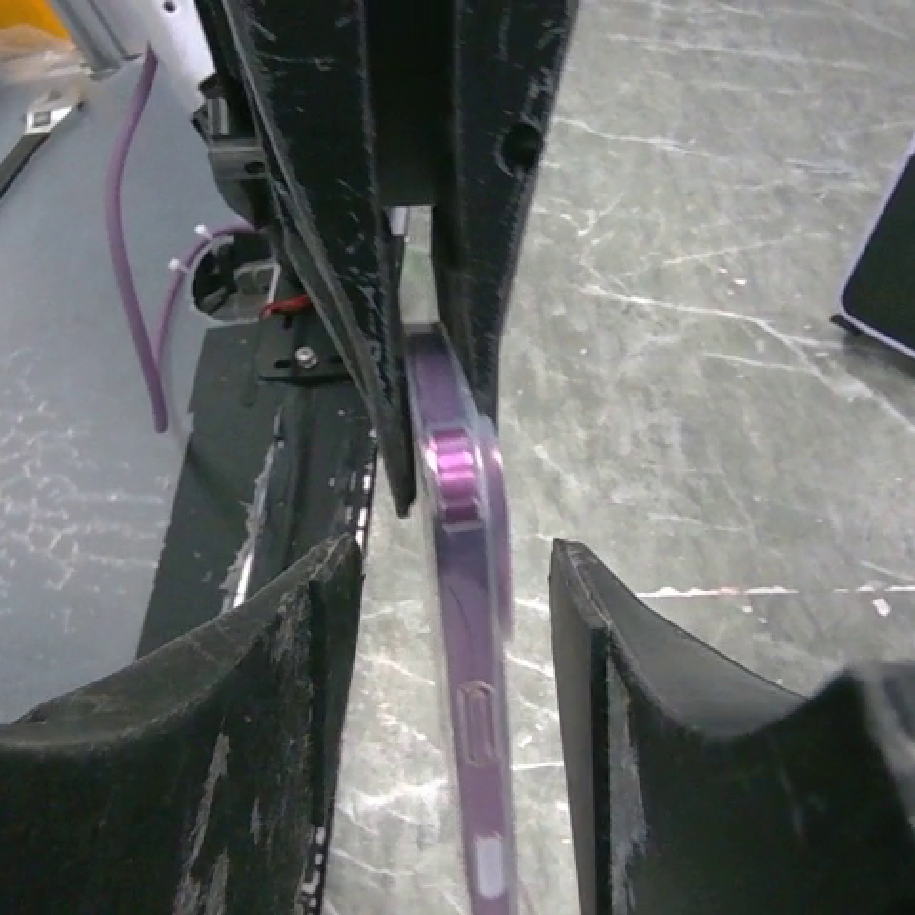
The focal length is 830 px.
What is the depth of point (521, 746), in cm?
38.0
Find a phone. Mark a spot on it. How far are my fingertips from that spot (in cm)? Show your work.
Where the fingertips would meet: at (455, 558), depth ≈ 14.9 cm
Phone: at (469, 630), depth ≈ 14.2 cm
Forward = object depth − fingertip depth = 14.2 − 14.9 = -0.7 cm
Right of the fingertips ≈ 0.3 cm
Down from the fingertips ≈ 1.2 cm
Distance = √(forward² + right² + down²) = √((-0.7)² + 0.3² + 1.2²) = 1.4 cm
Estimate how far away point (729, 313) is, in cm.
47.9
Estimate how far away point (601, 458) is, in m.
0.447
